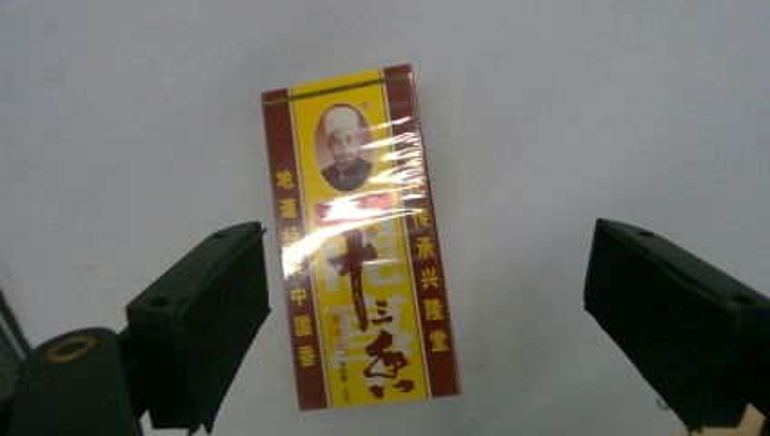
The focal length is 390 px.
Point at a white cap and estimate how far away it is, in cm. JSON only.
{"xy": [340, 117], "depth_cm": 14.5}
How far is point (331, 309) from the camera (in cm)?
14.0
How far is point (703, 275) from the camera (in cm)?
6.9
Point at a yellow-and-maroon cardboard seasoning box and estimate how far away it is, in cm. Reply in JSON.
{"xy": [369, 326], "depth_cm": 13.8}
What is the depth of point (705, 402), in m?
0.066
